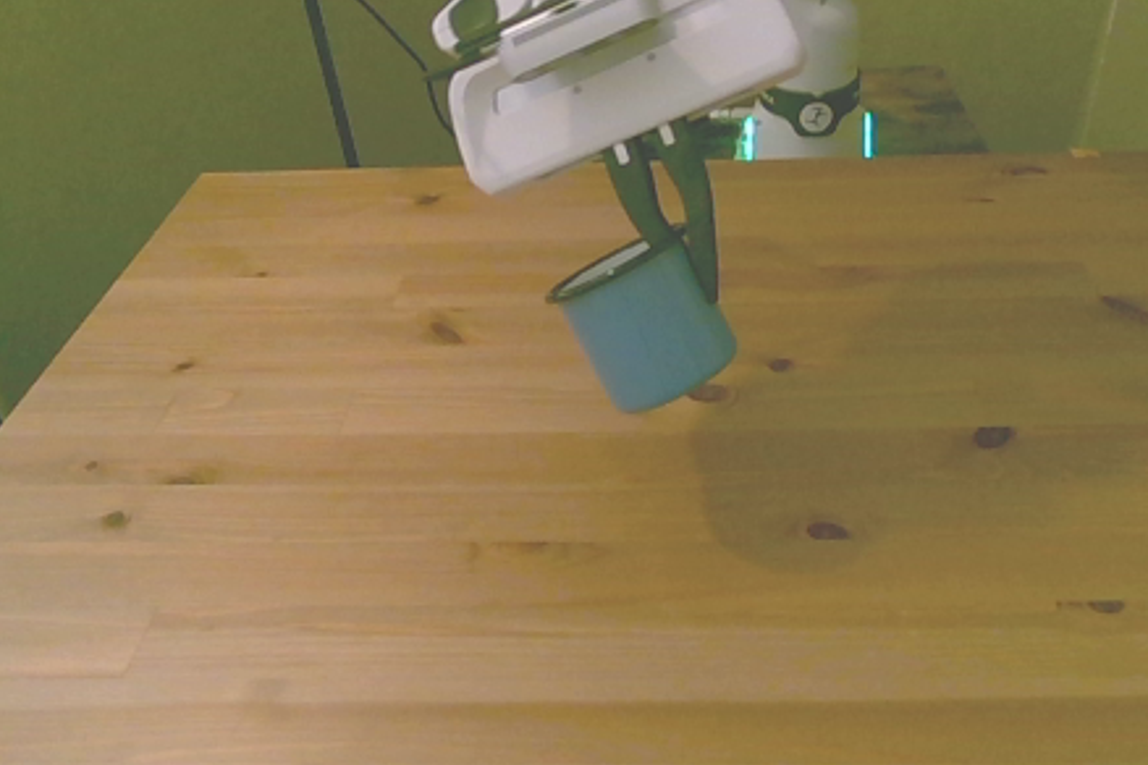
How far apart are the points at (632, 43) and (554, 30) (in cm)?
4.4
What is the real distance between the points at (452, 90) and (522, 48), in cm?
4.7
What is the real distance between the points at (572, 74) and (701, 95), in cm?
7.3
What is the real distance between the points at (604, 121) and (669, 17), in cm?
6.7
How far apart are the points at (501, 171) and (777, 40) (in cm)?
16.9
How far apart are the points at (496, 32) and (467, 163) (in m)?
0.075
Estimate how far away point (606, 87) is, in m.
0.562
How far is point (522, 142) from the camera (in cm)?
57.3
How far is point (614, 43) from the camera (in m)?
0.563
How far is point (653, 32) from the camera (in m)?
0.558
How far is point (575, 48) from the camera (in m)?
0.568
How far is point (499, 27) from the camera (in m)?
0.561
